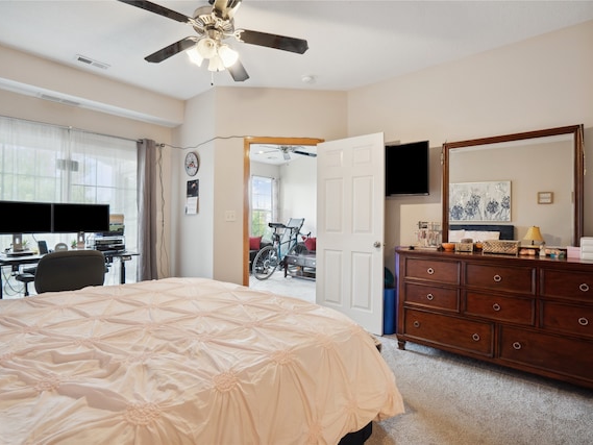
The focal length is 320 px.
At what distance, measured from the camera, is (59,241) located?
358 centimetres

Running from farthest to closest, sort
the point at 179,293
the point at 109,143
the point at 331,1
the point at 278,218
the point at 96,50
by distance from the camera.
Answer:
the point at 278,218 → the point at 109,143 → the point at 96,50 → the point at 331,1 → the point at 179,293

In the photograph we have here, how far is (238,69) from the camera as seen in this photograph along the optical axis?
250 cm

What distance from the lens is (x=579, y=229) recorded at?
242 cm

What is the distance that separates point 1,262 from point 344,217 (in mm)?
3246

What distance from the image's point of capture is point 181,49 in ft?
7.37

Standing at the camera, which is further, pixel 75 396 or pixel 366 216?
pixel 366 216

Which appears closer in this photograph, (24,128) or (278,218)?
(24,128)

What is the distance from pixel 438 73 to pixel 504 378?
110 inches

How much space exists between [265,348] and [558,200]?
2.68m

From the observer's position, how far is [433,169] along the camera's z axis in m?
3.23

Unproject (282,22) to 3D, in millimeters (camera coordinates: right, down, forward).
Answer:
(-109, -1575, 2489)

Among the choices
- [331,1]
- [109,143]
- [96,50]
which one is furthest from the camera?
[109,143]

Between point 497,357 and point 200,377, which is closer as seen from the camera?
point 200,377

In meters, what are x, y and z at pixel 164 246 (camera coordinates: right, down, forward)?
(-1.85, 0.33, 4.40)

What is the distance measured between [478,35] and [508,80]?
49 cm

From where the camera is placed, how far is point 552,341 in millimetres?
2168

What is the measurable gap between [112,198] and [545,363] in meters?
4.54

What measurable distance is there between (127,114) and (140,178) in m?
0.81

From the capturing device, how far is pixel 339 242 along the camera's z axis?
11.6ft

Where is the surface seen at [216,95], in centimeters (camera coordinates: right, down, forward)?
(-96, -151, 376)

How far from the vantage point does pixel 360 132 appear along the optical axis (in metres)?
3.78

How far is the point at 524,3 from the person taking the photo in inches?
90.3
